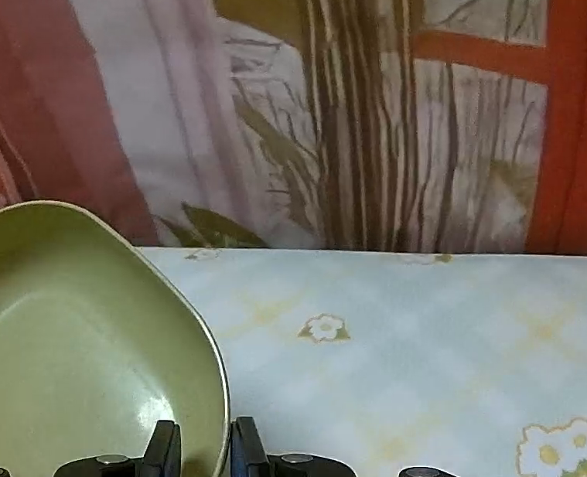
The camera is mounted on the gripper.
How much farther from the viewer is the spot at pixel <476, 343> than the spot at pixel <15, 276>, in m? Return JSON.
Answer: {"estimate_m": 0.109}
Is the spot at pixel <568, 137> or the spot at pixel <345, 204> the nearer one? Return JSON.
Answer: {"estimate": "spot at pixel <568, 137>"}
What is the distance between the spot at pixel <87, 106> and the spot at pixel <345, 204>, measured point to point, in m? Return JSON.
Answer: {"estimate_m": 0.195}
